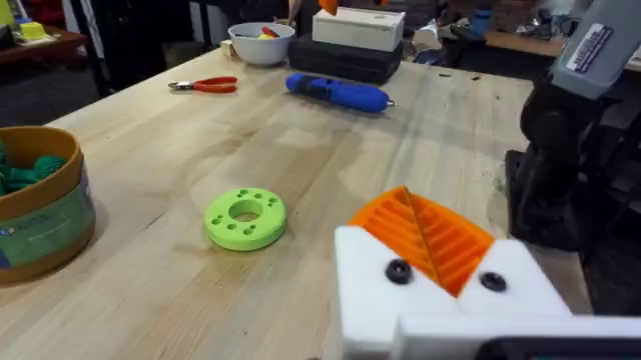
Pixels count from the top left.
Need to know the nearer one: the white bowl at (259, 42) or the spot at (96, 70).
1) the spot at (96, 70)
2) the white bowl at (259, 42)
2) the white bowl at (259, 42)
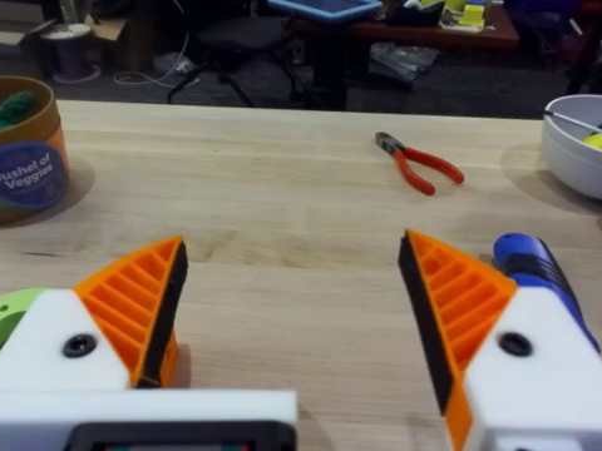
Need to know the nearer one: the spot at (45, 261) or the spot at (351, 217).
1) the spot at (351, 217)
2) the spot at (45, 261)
2) the spot at (45, 261)
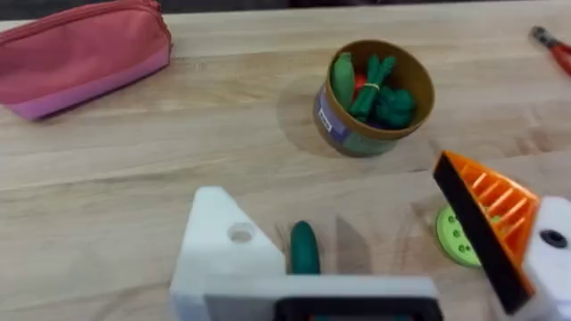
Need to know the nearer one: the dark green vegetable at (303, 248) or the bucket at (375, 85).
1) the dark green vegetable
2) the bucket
1) the dark green vegetable
